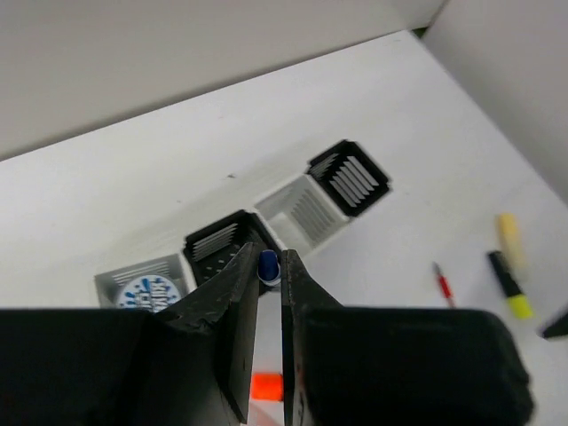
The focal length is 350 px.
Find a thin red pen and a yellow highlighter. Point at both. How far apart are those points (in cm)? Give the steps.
Thin red pen: pixel (446, 290), depth: about 49.9 cm
Yellow highlighter: pixel (508, 228), depth: about 56.3 cm
Gap across the image: about 15.7 cm
Depth gap = 56.3 - 49.9 = 6.4 cm
Total distance = sqrt(gap across the image^2 + depth gap^2) = sqrt(15.7^2 + 6.4^2) = 17.0 cm
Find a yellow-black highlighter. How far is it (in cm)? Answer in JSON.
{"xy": [517, 301], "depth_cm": 51.3}
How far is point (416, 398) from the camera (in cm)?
3.0
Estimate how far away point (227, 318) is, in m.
0.075
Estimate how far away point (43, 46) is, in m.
0.334
